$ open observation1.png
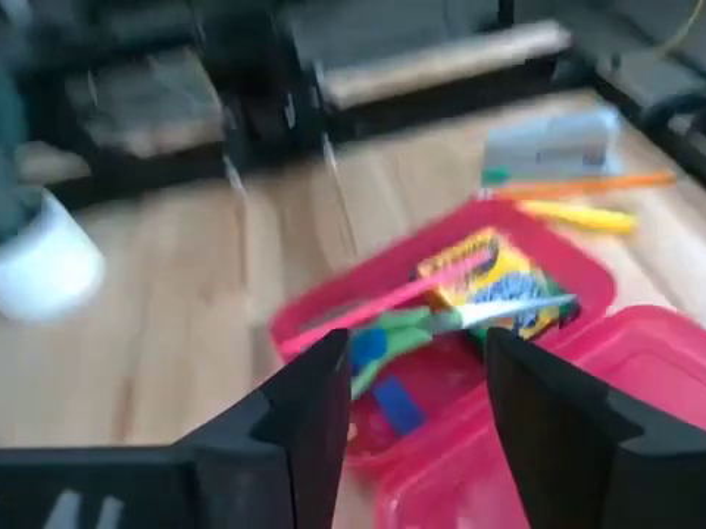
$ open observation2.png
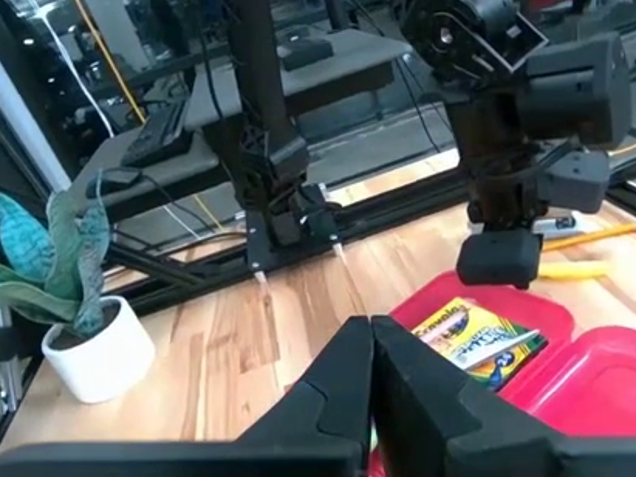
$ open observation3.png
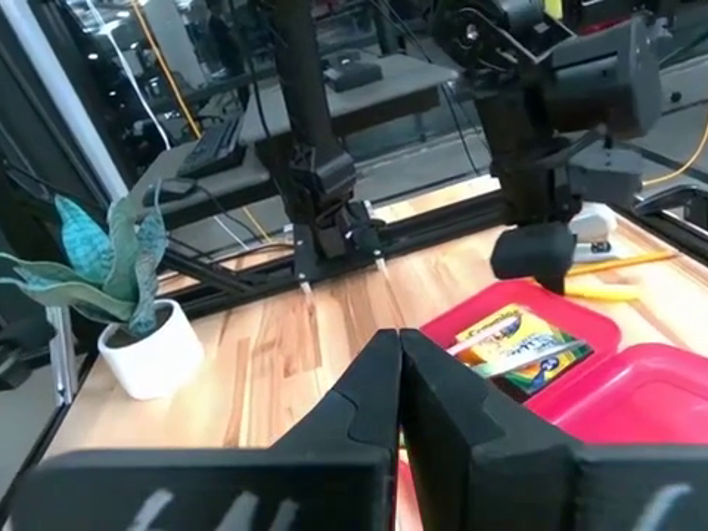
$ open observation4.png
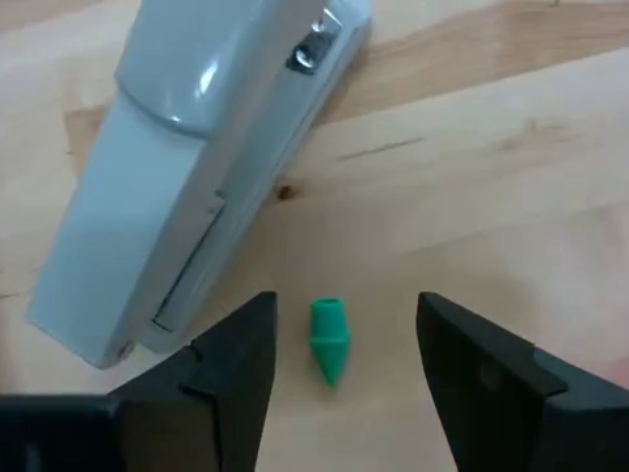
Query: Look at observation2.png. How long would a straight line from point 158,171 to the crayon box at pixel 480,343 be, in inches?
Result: 31.5 inches
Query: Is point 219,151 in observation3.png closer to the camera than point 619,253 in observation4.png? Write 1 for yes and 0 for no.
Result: 0
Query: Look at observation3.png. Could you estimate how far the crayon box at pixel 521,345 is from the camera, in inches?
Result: 16.3 inches
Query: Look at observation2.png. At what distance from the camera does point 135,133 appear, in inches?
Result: 54.0 inches
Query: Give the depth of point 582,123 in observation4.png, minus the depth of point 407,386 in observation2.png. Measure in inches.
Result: 2.0 inches
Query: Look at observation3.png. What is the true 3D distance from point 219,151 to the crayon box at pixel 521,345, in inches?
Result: 36.1 inches
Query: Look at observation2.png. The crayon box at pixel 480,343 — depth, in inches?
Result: 15.8 inches
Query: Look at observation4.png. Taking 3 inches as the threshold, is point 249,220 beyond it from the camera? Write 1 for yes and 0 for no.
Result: 1
